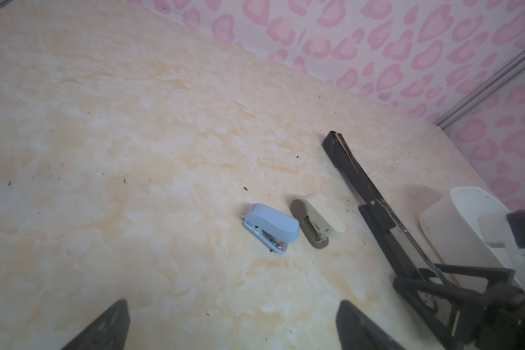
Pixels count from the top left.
- Taking leftward in the camera view as positive, is the sideways position of the small light-blue stapler at column 273, row 226 minus that of the gripper negative or positive?
= negative
- From the camera's perspective, should a hand pushing the small light-blue stapler at column 273, row 226 sideways toward the gripper start on its right or left side?
= right
- A gripper heading camera-right to come level with the small cream stapler at column 322, row 224 halts here. Which error is this, overshot or stopped short?
= stopped short
- Is the gripper's left side, from the camera's view, the side facing the small cream stapler at column 322, row 224?
= no
